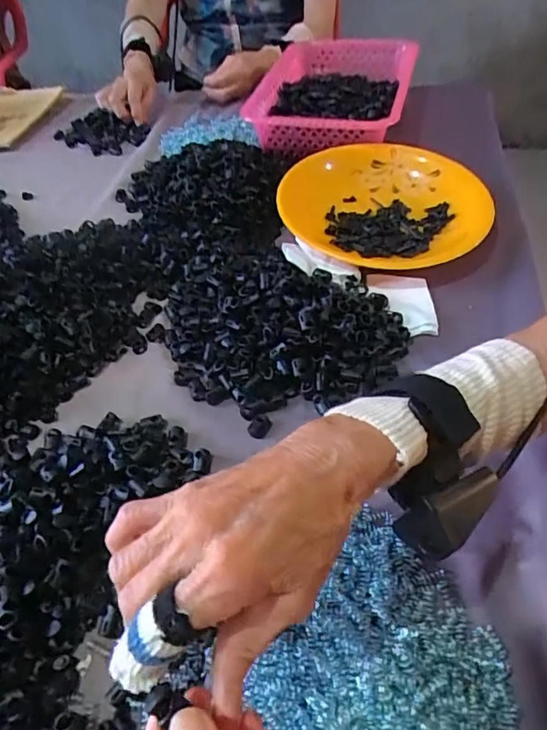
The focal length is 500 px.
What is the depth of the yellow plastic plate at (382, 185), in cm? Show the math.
Opposite edges: (275, 203), (494, 203)
Actual size ≈ 26.1 cm
Size in the image = 494 - 275 = 219 px
Depth = focal length · actual size / size in the image = 500 · 26.1 / 219 = 59.6 cm
